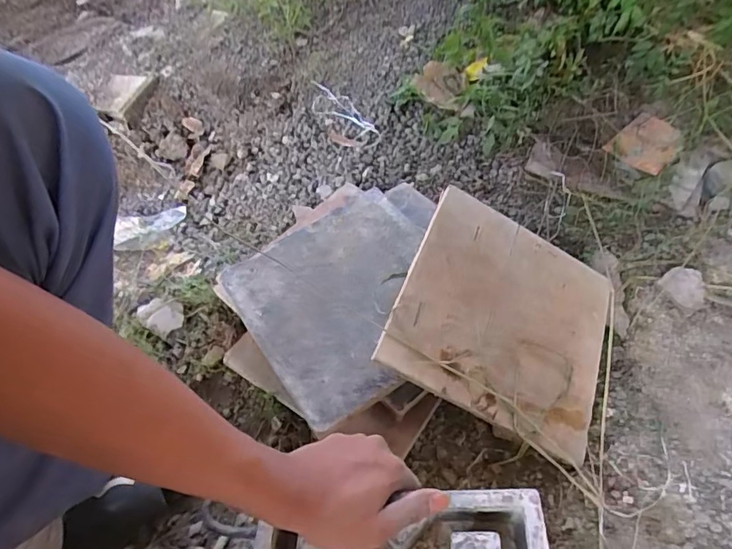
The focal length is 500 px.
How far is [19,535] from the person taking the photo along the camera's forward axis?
447 millimetres

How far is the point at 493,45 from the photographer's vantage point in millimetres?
880

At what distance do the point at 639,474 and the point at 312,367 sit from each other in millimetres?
365

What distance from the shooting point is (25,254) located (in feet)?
1.005

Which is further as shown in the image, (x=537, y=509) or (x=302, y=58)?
(x=302, y=58)

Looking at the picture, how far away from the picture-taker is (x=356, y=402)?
52.8 cm

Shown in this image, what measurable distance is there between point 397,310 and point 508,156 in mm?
404

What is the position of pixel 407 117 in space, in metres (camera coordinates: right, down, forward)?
(0.072, -0.267, 0.850)

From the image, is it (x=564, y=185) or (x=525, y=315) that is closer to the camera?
(x=525, y=315)

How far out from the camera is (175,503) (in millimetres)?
550

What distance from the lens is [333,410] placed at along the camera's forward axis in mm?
523

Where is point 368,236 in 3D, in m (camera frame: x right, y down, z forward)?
(0.004, -0.049, 0.655)

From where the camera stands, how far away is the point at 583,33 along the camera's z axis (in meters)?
0.818

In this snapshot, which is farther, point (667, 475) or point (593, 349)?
point (593, 349)

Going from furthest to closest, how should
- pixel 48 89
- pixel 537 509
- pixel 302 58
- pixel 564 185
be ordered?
pixel 302 58 > pixel 564 185 > pixel 537 509 > pixel 48 89

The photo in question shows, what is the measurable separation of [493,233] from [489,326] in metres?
0.118

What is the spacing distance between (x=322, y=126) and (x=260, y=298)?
1.276 feet

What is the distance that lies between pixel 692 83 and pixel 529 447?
1.984ft

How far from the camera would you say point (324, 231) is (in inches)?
25.99

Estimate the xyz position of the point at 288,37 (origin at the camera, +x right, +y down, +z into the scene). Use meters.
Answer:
(-0.145, -0.448, 0.952)

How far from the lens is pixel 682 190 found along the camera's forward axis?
0.701 m

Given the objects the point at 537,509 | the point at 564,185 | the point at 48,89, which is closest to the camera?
the point at 48,89

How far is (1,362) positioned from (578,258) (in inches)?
23.84
